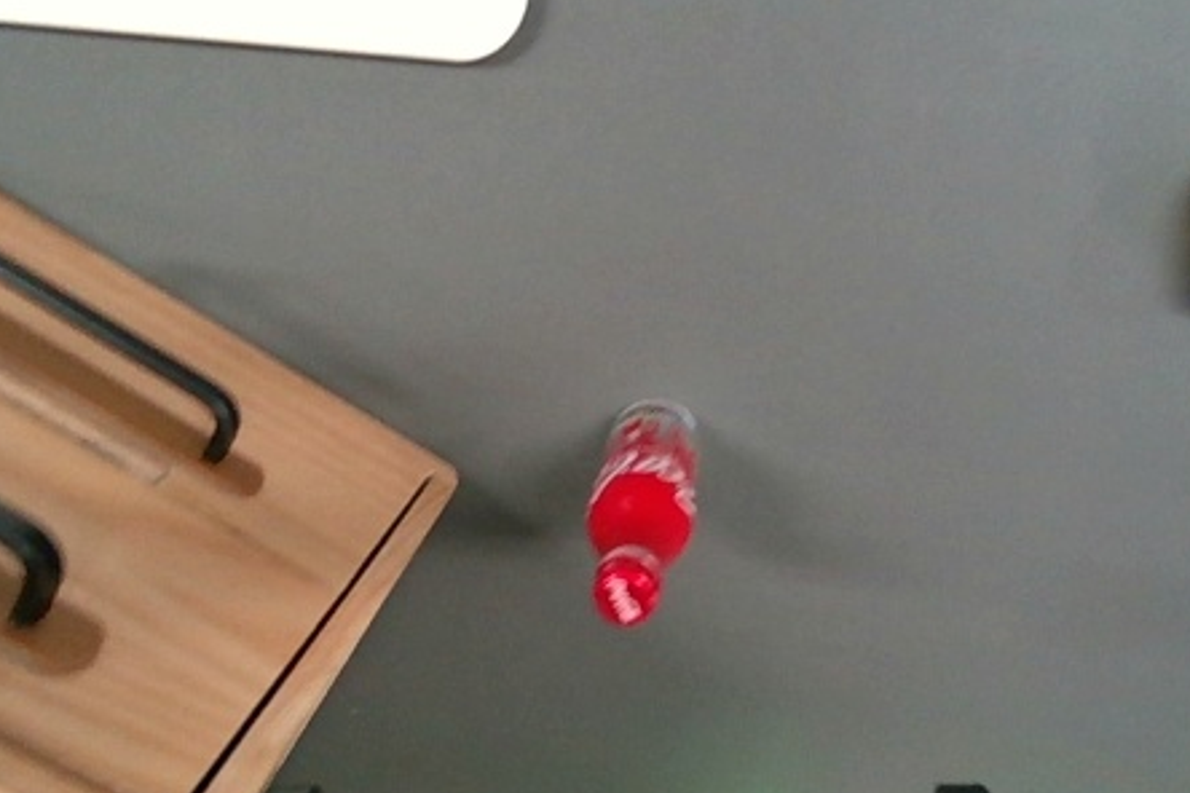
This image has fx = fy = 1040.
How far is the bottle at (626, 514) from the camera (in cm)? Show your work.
Actual size: about 5.2 cm
Opposite edges: (588, 514), (695, 514)
Size in pixels = 695 - 588 = 107 px
Distance = focal length * actual size / size in pixels = 1040 * 5.2 / 107 = 50.5 cm
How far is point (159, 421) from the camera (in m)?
0.47
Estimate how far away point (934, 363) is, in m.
0.58
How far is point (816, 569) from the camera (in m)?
0.63
